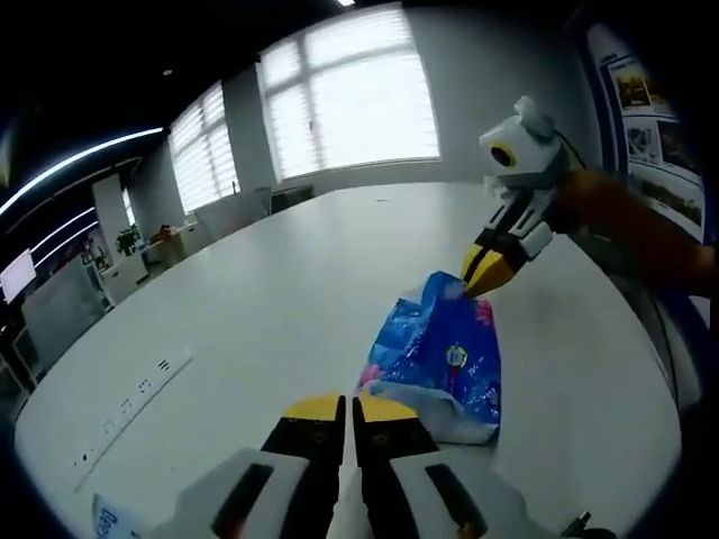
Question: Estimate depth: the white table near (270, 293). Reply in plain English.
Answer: The image puts the white table near (270, 293) at a depth of 13.9 inches.

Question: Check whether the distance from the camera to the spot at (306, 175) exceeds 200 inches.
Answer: Nope

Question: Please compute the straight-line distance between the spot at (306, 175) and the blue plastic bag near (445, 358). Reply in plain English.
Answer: Taking depth into account, the spot at (306, 175) and the blue plastic bag near (445, 358) are 98.2 inches apart.

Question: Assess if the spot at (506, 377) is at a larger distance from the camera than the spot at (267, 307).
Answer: Nope

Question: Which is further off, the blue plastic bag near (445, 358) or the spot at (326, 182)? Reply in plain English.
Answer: As for the blue plastic bag near (445, 358) and the spot at (326, 182), the farther away is the spot at (326, 182).

